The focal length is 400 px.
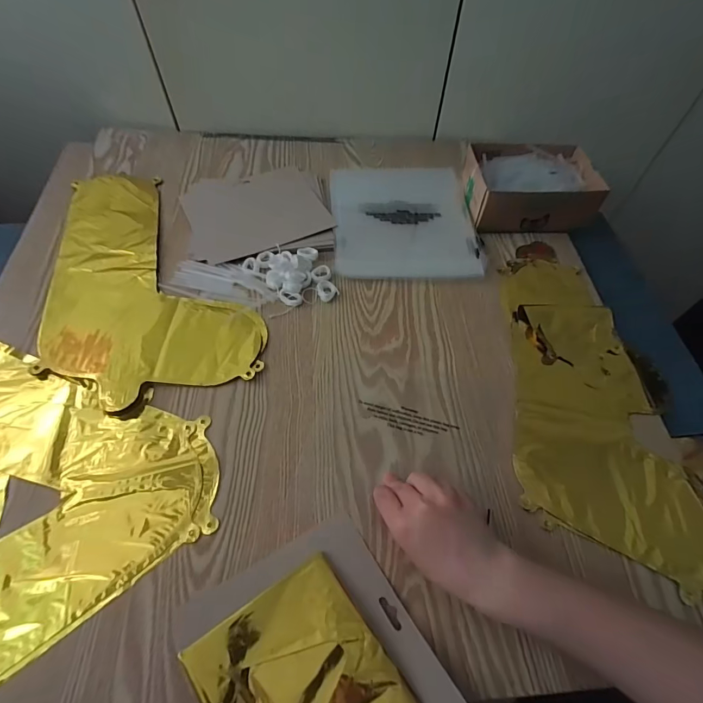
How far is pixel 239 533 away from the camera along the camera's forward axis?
0.372 meters

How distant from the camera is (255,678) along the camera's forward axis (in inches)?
11.47

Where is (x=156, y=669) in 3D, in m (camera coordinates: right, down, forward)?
(-0.155, 0.255, 0.314)

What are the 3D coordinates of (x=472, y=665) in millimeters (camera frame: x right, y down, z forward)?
(101, 261, 317)

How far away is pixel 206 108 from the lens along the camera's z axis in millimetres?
702

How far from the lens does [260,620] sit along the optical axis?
1.039 ft

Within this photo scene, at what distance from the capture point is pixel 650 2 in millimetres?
701

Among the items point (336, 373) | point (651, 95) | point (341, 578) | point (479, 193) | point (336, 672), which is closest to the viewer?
point (336, 672)

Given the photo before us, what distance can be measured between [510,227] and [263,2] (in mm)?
503

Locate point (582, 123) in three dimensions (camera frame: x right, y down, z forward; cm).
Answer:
(50.2, -49.3, 85.6)

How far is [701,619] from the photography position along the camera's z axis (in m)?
0.338

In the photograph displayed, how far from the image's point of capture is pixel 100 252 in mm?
558

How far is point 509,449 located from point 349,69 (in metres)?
0.660

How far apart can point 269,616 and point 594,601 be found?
252mm

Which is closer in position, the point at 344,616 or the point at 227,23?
the point at 344,616

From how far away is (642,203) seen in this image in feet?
3.986

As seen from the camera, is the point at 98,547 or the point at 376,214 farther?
the point at 376,214

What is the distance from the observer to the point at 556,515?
0.383 metres

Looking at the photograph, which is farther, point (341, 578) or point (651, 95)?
point (651, 95)

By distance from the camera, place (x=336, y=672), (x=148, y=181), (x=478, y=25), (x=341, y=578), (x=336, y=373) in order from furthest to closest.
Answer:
(x=478, y=25)
(x=148, y=181)
(x=336, y=373)
(x=341, y=578)
(x=336, y=672)

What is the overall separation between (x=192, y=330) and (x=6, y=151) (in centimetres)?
121.8

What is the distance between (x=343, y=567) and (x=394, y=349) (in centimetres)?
24.9

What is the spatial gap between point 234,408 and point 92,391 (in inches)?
6.21
